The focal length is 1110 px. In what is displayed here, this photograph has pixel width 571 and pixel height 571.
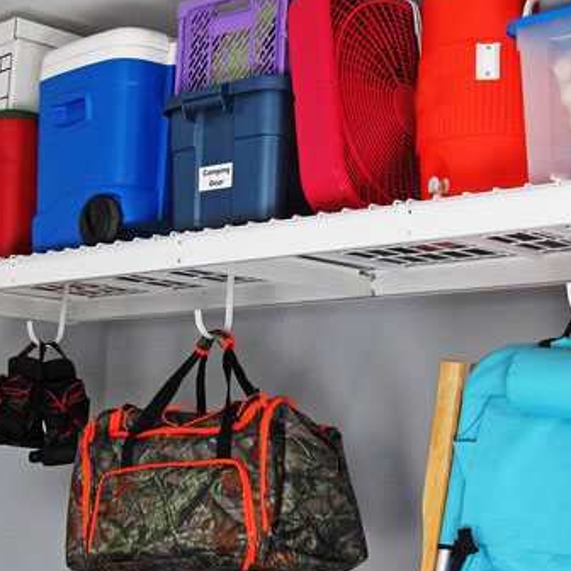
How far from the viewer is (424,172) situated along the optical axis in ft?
6.20

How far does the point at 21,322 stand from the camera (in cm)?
310

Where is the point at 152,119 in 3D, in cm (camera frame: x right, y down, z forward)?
(-28, -35, 235)

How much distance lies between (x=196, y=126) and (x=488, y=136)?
654mm

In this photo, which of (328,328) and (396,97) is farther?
(328,328)

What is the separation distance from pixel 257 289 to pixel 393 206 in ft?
3.13

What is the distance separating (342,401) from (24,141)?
0.97 m

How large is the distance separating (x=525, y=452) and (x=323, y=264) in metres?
0.67

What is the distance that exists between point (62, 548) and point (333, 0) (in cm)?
179

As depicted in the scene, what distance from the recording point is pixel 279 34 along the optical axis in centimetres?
207

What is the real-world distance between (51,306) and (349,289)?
0.91 m

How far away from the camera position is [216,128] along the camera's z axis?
2158 millimetres

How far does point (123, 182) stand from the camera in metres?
2.32

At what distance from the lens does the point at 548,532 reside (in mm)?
1707

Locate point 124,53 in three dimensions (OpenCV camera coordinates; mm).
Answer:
(-337, -488, 2343)

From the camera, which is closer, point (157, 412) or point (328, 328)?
point (157, 412)

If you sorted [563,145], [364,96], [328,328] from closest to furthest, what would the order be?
[563,145]
[364,96]
[328,328]

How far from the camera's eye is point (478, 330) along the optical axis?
8.05ft

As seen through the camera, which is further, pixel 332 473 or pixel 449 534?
pixel 332 473

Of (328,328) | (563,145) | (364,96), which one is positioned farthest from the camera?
(328,328)

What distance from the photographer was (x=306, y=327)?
279 cm

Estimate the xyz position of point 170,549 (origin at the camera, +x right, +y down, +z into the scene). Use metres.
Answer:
(-0.22, 0.51, 2.20)

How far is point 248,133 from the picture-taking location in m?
2.09
